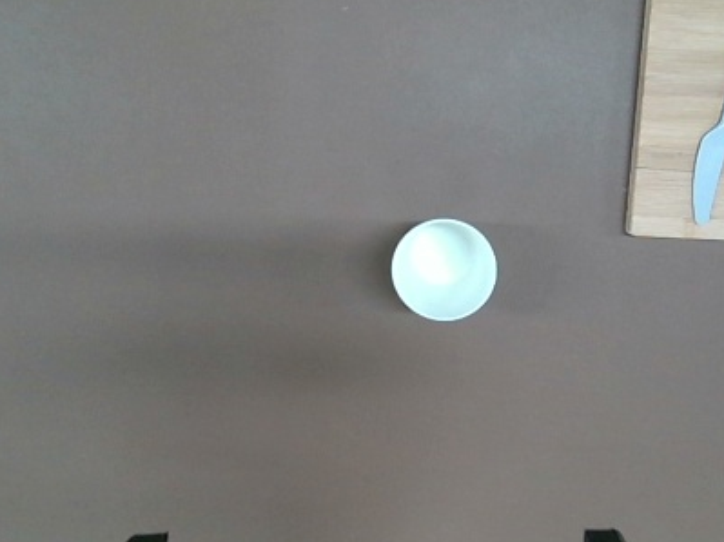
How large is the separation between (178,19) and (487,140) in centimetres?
26.7

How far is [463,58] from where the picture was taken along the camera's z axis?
1.854 ft

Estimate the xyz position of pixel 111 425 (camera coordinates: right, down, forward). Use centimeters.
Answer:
(-22.3, 13.9, 64.6)

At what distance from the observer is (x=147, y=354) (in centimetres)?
63.2

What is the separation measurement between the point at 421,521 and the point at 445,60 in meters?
0.405

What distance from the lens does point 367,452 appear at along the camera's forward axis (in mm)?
629

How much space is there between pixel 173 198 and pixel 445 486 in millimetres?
347

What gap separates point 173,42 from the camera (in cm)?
58.5

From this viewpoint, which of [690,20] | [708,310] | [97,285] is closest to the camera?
[690,20]

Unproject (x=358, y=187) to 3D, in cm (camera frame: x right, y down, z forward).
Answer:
(-0.2, -6.9, 59.1)

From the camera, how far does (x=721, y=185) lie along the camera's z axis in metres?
0.553

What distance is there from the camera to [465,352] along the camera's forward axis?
0.605 m

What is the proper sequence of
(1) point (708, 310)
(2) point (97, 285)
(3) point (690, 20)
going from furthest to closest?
(2) point (97, 285) > (1) point (708, 310) > (3) point (690, 20)

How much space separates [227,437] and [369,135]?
296 mm

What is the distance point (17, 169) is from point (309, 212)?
248 millimetres

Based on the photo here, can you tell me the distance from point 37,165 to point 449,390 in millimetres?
398

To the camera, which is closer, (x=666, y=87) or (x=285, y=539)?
(x=666, y=87)

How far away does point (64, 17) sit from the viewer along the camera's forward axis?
0.590 m

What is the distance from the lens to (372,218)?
1.949ft

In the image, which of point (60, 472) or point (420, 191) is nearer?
point (420, 191)

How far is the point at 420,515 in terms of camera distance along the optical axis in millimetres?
634

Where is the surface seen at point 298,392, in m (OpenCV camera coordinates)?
(-0.055, 0.108, 0.625)

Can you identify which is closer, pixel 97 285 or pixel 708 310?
pixel 708 310
